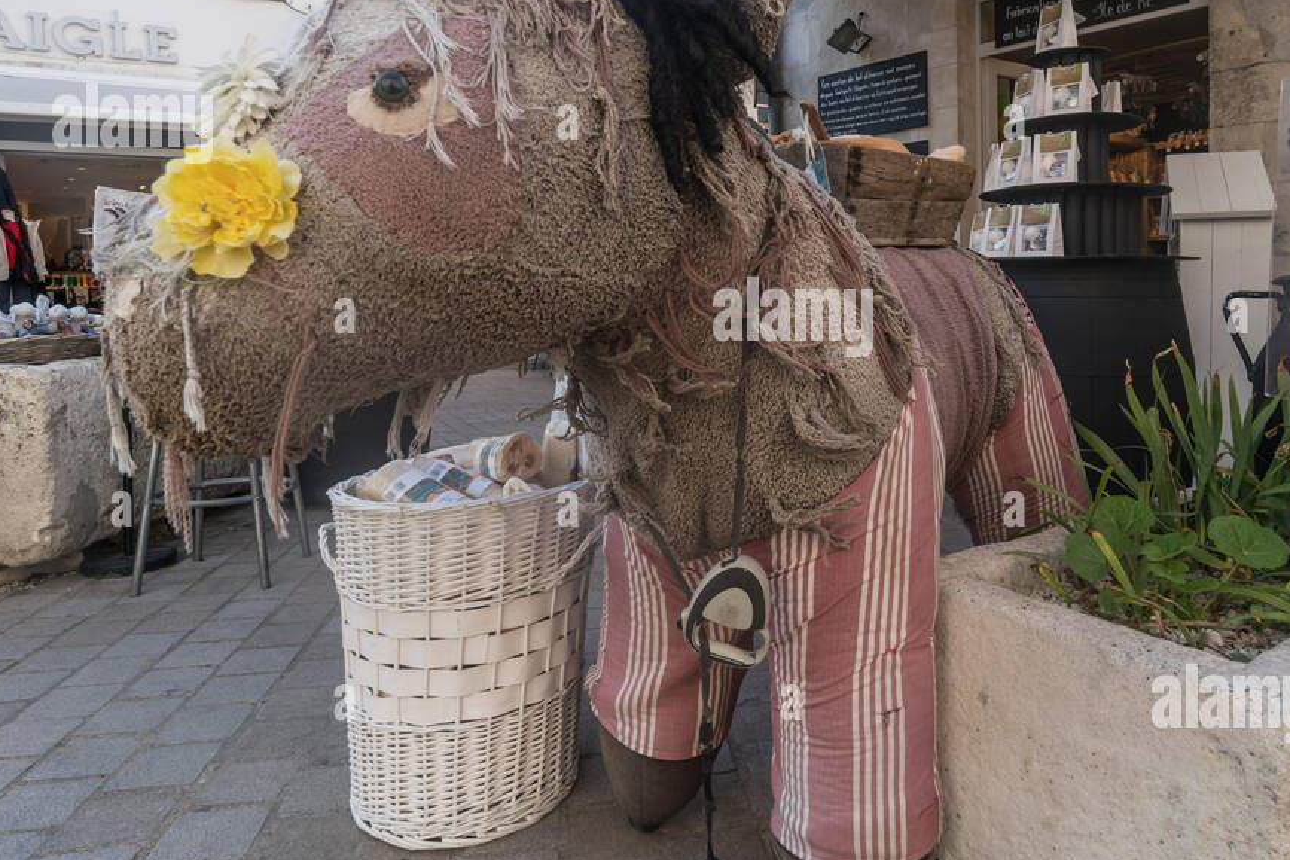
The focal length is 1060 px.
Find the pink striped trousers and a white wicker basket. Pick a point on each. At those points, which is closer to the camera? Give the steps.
Pink striped trousers: pixel (833, 636), depth ~ 139.3 cm
White wicker basket: pixel (459, 661), depth ~ 177.7 cm
Depths: 139.3 < 177.7
Answer: pink striped trousers
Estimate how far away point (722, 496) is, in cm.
134.9
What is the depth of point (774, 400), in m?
1.31
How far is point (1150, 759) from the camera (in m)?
1.28
